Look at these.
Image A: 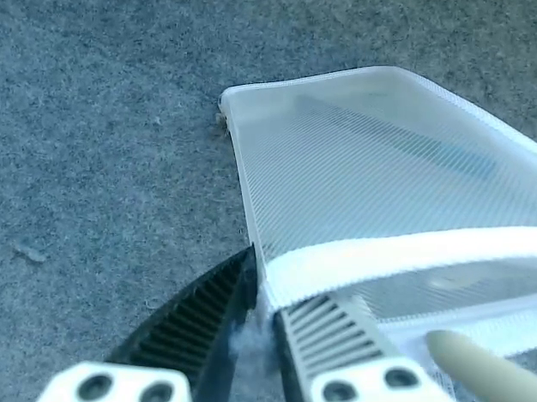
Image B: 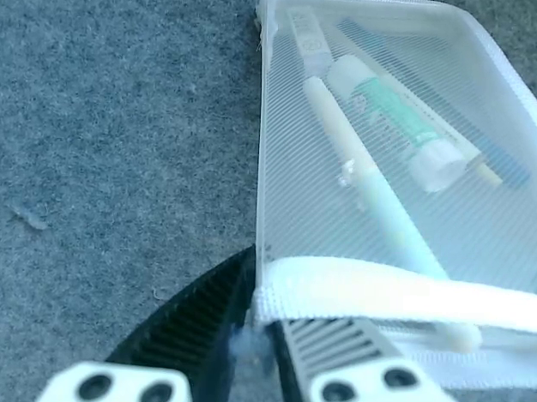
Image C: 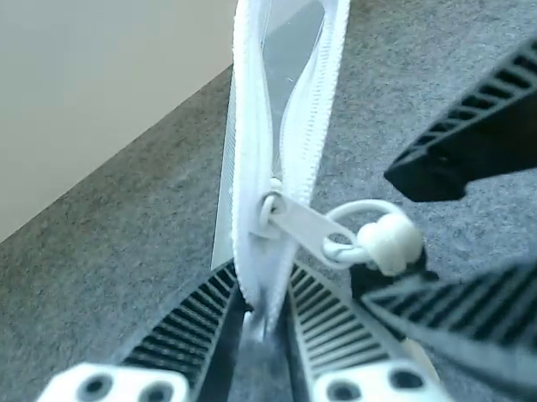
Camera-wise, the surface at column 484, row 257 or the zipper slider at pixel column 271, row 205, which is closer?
The zipper slider at pixel column 271, row 205
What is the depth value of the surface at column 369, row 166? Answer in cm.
30.7 centimetres
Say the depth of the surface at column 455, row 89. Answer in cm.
32.4 centimetres
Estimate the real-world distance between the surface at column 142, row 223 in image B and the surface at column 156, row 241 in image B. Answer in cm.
1.4 centimetres
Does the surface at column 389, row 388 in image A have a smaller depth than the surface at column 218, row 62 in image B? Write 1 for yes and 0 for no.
1
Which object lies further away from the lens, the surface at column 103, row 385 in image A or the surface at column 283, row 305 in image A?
The surface at column 283, row 305 in image A
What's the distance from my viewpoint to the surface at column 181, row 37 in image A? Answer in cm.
28.2 centimetres
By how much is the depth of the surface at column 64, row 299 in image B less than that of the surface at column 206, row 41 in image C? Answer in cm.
22.8 centimetres
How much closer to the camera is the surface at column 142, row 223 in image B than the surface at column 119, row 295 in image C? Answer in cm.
7.6 centimetres
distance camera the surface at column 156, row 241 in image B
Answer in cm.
24.4 centimetres
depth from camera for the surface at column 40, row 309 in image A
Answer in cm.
27.6 centimetres
